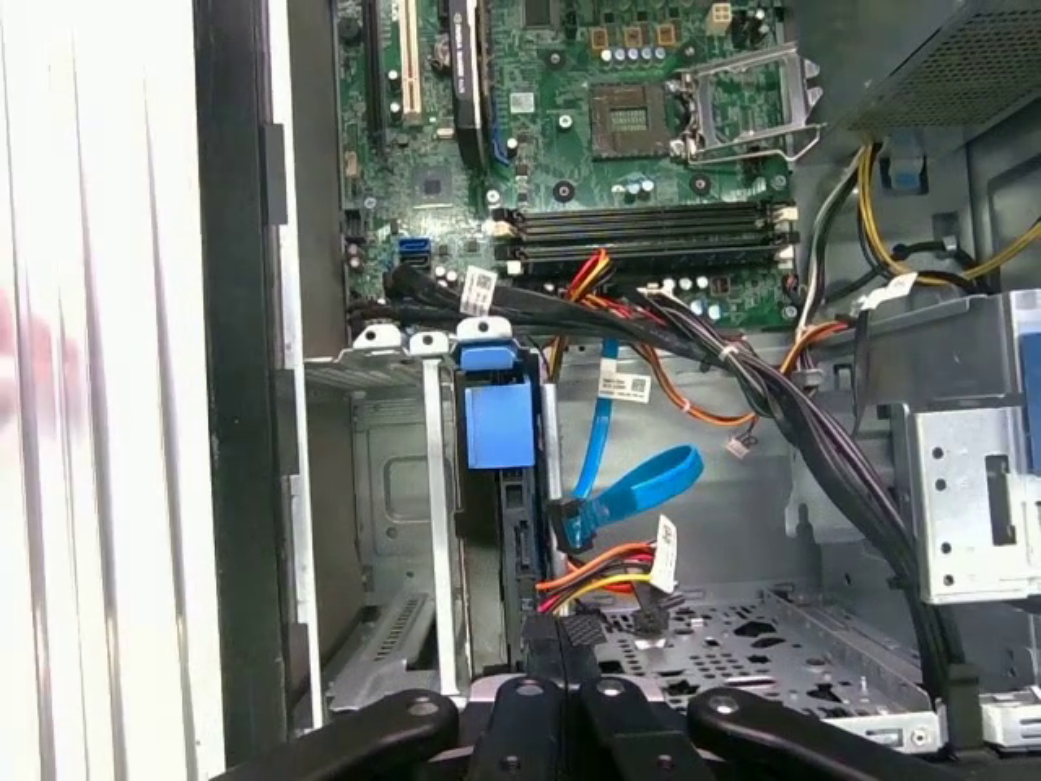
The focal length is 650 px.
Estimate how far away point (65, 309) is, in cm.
36.6
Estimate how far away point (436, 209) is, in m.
0.35
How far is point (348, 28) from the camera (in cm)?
35.0
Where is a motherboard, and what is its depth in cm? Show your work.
Location: (522, 137)
Edge pixels: (342, 165), (789, 165)
Size in the image = 789 - 342 = 447 px
Physical size: about 24.4 cm
Distance = focal length * physical size / size in the image = 650 * 24.4 / 447 = 35.5 cm
